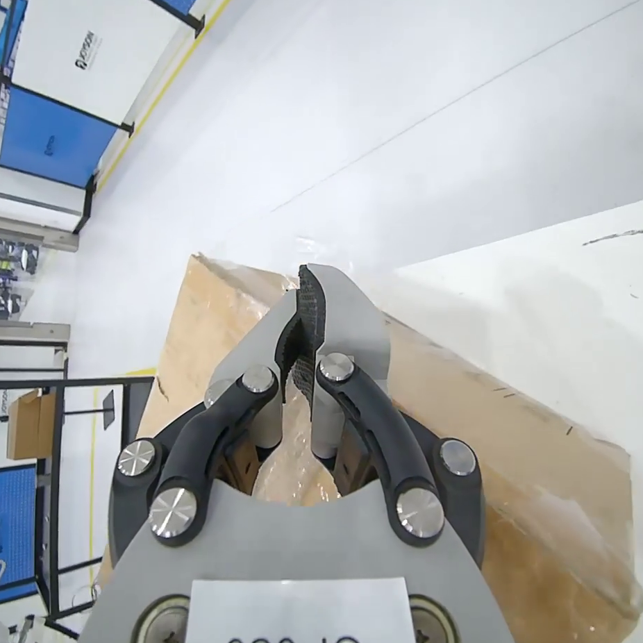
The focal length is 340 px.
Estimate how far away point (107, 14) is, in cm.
215.1
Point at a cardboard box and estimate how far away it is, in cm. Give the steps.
Location: (32, 413)
Edges: (7, 424), (53, 425)
Span in pixels = √((53 - 7)² + (425 - 424)²) = 46 px
Actual span ≈ 14.9 cm
Depth = focal length · actual span / span in pixels = 340 · 14.9 / 46 = 110.1 cm
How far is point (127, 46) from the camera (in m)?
2.39
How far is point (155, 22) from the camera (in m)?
2.25
